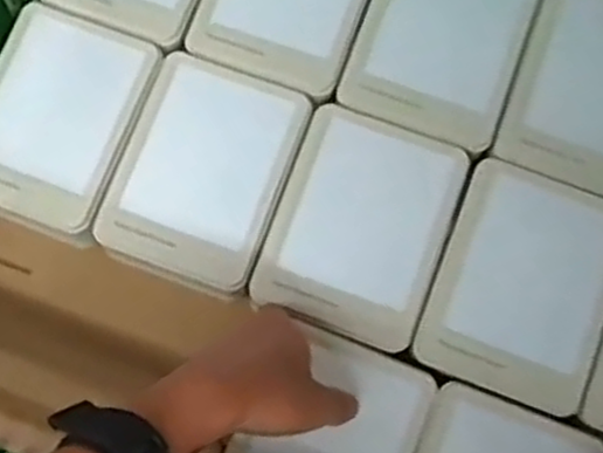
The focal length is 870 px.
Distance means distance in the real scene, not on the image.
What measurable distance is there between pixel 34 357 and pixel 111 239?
102 mm

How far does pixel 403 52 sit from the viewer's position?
1.874 ft

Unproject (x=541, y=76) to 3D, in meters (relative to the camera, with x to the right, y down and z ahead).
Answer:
(0.149, -0.093, 0.573)

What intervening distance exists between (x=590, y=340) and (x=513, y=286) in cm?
5.7

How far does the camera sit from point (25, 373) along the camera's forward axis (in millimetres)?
557

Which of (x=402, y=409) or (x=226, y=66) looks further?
(x=226, y=66)

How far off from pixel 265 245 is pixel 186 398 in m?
0.172

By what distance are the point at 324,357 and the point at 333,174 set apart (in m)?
0.117

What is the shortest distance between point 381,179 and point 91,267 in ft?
0.654

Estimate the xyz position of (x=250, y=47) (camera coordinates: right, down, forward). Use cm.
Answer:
(-3.4, -11.8, 57.9)

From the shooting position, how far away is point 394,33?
57.1cm

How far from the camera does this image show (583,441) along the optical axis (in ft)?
1.721

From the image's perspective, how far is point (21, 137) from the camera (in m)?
0.546

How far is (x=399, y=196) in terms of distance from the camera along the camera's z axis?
1.824 ft

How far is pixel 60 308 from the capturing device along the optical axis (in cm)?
56.8

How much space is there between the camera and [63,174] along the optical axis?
1.785 ft

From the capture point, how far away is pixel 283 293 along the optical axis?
0.540 metres

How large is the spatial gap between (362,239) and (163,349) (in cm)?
14.8

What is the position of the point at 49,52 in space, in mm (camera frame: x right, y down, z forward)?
(-164, -114, 556)
